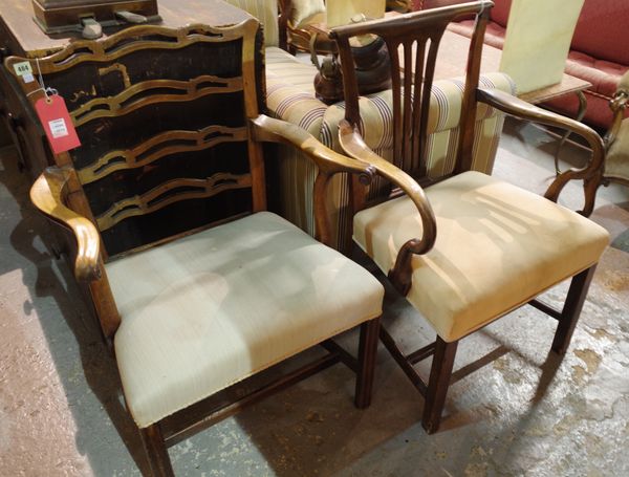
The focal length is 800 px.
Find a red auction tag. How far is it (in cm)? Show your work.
Pixel: (57, 123)
Endpoints: (45, 98), (68, 149)
Size in pixels = √((68 − 45)² + (149 − 98)²) = 56 px
Physical size ≈ 11.6 cm
Depth = focal length × physical size ÷ size in pixels = 800 × 11.6 ÷ 56 = 165.7 cm
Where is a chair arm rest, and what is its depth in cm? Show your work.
Pixel: (410, 189)
Endpoints: (345, 120), (410, 285)
Size in pixels = √((410 − 345)² + (285 − 120)²) = 177 px
Physical size ≈ 38.9 cm
Depth = focal length × physical size ÷ size in pixels = 800 × 38.9 ÷ 177 = 175.8 cm
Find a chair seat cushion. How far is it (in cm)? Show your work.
Pixel: (228, 309)
Endpoints: (116, 349), (358, 265)
Size in pixels = √((358 − 116)² + (349 − 265)²) = 256 px
Physical size ≈ 53.4 cm
Depth = focal length × physical size ÷ size in pixels = 800 × 53.4 ÷ 256 = 166.9 cm
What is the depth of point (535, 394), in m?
2.067
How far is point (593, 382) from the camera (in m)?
2.106
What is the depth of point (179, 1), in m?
2.077
